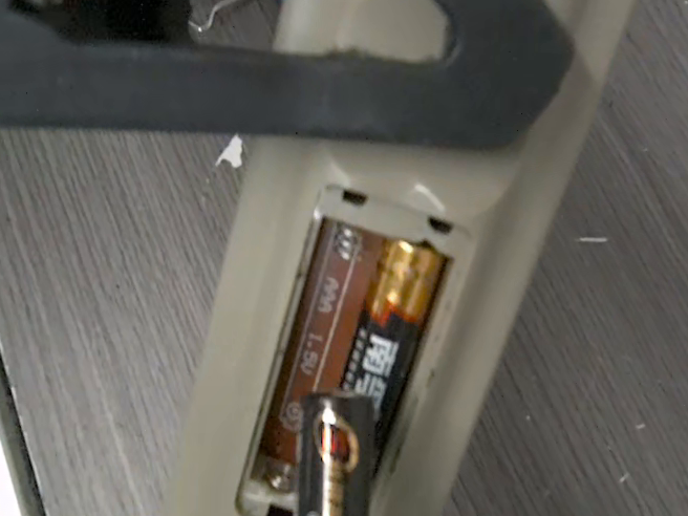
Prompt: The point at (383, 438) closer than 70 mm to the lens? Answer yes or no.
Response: No

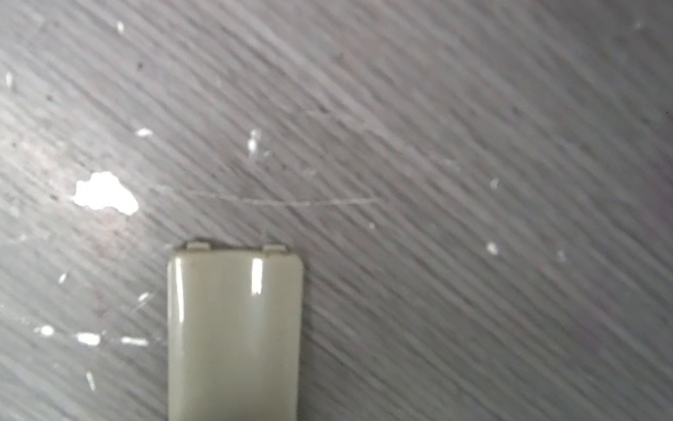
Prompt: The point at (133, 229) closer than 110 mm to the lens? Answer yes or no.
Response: Yes

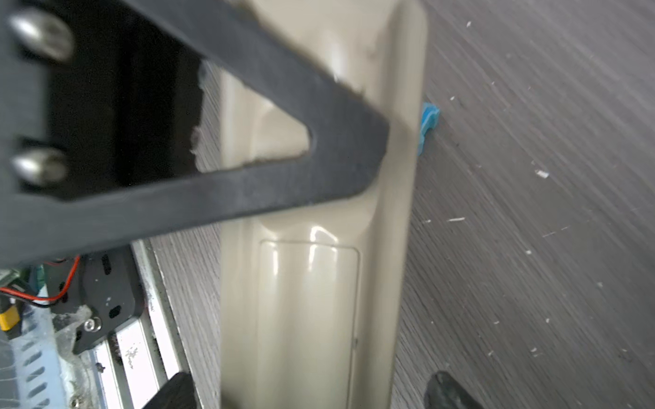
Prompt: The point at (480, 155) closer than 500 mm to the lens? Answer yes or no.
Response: Yes

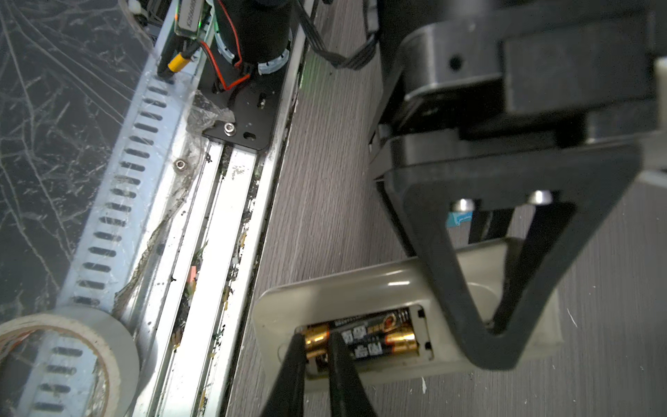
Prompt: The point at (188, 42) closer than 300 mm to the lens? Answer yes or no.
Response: Yes

